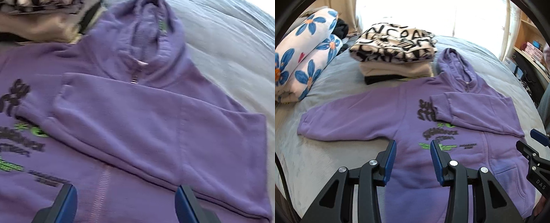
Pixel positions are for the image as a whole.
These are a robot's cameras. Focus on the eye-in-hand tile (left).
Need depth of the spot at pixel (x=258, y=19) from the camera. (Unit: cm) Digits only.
75.5
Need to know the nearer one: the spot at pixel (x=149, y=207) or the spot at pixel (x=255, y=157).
spot at pixel (x=149, y=207)
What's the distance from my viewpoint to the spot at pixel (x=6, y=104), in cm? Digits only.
26.0
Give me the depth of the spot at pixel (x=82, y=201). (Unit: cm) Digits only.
20.8
